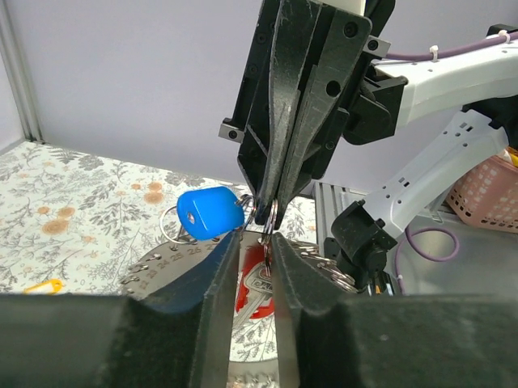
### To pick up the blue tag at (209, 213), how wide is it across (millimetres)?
Around 24 millimetres across.

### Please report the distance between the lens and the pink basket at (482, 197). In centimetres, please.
Close to 70.9 centimetres.

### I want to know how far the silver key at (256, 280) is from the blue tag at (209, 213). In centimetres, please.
Straight line: 4.6 centimetres.

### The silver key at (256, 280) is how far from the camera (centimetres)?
Its depth is about 15.6 centimetres.

